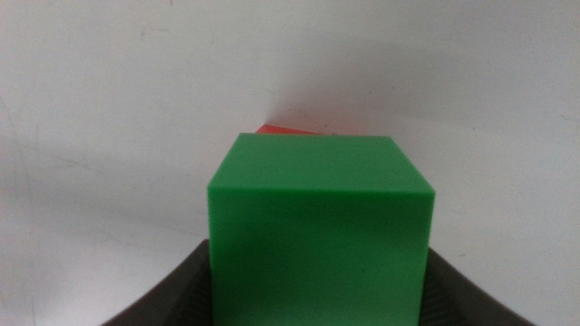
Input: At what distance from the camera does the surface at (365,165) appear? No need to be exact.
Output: 122 mm.
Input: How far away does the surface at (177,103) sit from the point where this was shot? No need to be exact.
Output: 205 mm.
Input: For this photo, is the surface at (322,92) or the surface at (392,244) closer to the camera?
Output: The surface at (392,244).
